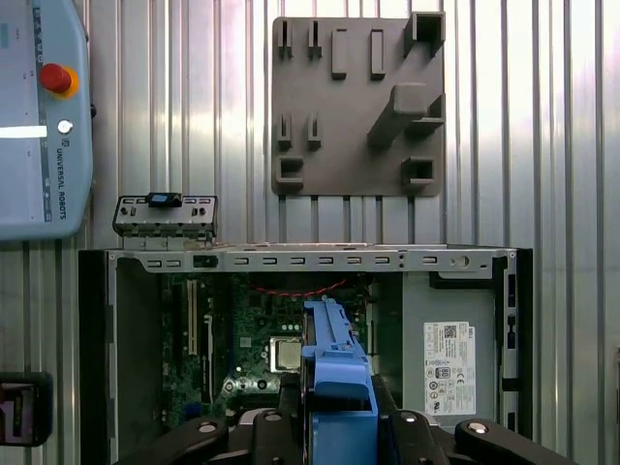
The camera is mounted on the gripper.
Input: What is the depth value of pixel [289, 101]? Measure in cm. A rough figure will do. Digits only.
Output: 46
Input: Need the closer of the grey power supply box located at [450, 358] and pixel [171, 309] to the camera.
Output: grey power supply box located at [450, 358]
Input: How far into the scene is pixel [27, 32], counting from the camera? Measure in cm. A rough figure will do. Digits only.
Output: 43
Input: I want to know how far pixel [170, 56] is from the camera. Measure in cm. A rough figure will do. Digits only.
Output: 47
Input: How far off is pixel [160, 394] from the grey power supply box located at [450, 358]? Measure in cm. A rough figure will do. Digits only.
Output: 33
Input: Give the depth of pixel [101, 27] relative to the camera. Measure in cm. A rough figure will do. Digits only.
Output: 47
